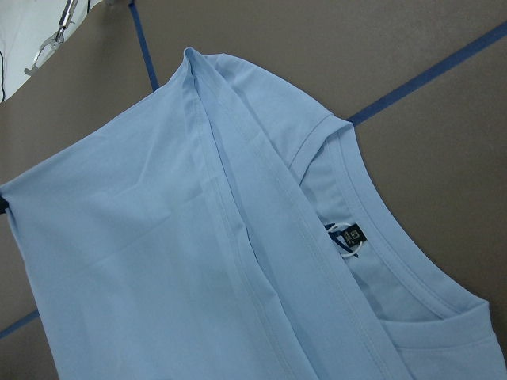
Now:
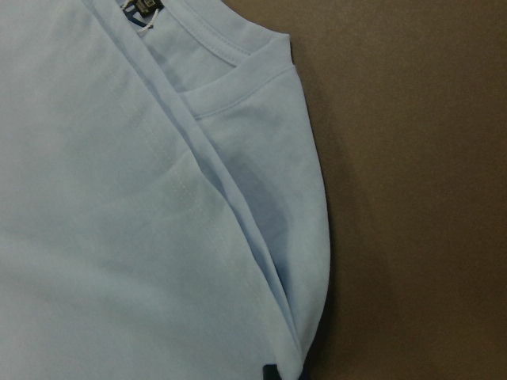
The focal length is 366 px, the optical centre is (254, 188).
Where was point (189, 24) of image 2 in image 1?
[391, 264]
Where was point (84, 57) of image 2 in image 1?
[293, 263]
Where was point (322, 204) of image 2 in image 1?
out of view
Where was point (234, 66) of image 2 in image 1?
[437, 315]
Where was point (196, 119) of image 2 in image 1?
[398, 350]
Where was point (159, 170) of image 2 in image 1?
out of view
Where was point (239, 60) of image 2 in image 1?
[439, 309]
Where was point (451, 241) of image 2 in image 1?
out of view
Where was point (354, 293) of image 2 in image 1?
out of view
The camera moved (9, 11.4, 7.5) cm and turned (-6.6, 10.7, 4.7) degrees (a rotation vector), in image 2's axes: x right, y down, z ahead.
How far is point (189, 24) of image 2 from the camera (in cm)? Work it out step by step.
Same point in image 1: (391, 264)
Lens distortion: small
Without the rotation = (391, 264) rotated by (6.6, -10.7, -4.7) degrees = (320, 210)
Disparity in y = 210 - 24 = 186 px
Pixels from centre = 210 - 188 = 22 px
Depth = (focal length · move down - pixels from centre · move ahead) / disparity = (366 · 11.4 - 22 · 7.5) / 186 = (4172.4 - 165) / 186 = 4007.4 / 186 = 21.5 cm
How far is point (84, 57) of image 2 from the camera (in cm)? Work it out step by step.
Same point in image 1: (293, 263)
Lens distortion: small
Without the rotation = (293, 263) rotated by (6.6, -10.7, -4.7) degrees = (229, 219)
Disparity in y = 219 - 57 = 162 px
Pixels from centre = 219 - 188 = 31 px
Depth = (focal length · move down - pixels from centre · move ahead) / disparity = (366 · 11.4 - 31 · 7.5) / 162 = (4172.4 - 232.5) / 162 = 3939.9 / 162 = 24.3 cm
